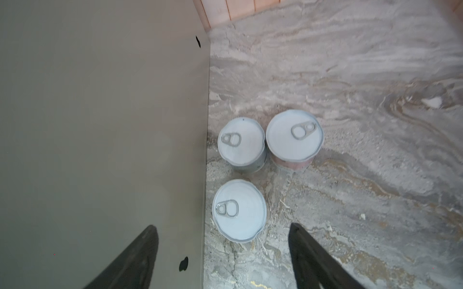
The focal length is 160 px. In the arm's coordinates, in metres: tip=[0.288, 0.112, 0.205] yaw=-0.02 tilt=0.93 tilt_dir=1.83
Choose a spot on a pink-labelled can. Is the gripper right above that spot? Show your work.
Pink-labelled can: pixel (295, 135)
Spot straight below the gripper: (253, 224)
Error right in the picture ≈ 0.068 m
Error up in the picture ≈ 0.106 m
Picture right, in the arm's axes = (cos(yaw), sin(yaw)) = (cos(-0.02), sin(-0.02)) = (1.000, -0.020)
Picture up, in the arm's axes = (-sin(yaw), cos(yaw)) = (0.020, 1.000)
Move = error right * picture right + error up * picture up = 0.068 * (1.000, -0.020) + 0.106 * (0.020, 1.000) = (0.070, 0.105) m
Target = tip + move = (0.288, 0.112) + (0.070, 0.105) = (0.358, 0.217) m
Distance to move = sqrt(0.070^2 + 0.105^2) = 0.126 m
Lined up (within 0.02 m)? 0.126 >= 0.02, so no
